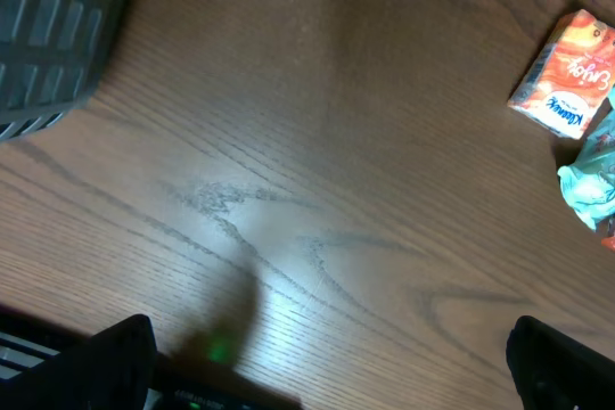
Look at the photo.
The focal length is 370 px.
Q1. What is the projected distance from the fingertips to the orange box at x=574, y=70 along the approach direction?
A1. About 200 mm along the axis.

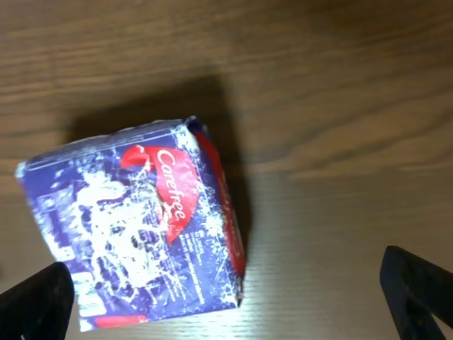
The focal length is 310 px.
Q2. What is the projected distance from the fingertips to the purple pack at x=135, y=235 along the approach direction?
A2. About 77 mm along the axis.

